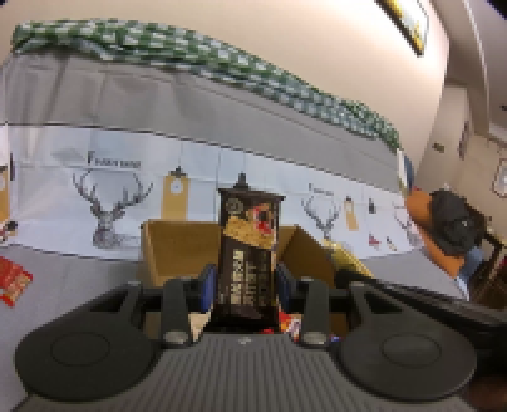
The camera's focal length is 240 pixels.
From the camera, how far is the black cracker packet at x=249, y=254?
15.2 centimetres
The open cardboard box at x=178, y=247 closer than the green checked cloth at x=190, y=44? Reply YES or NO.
YES
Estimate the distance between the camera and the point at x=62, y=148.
37.3 centimetres
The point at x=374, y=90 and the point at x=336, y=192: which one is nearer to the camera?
the point at x=336, y=192
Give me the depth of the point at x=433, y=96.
142.3 centimetres
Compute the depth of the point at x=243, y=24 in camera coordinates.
62.6 centimetres
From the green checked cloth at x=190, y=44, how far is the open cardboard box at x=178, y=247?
48.9 centimetres
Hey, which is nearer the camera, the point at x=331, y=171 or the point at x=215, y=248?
the point at x=215, y=248
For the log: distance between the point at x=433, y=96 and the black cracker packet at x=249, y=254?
224.9 centimetres
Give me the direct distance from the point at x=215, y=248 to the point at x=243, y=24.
73.1 centimetres
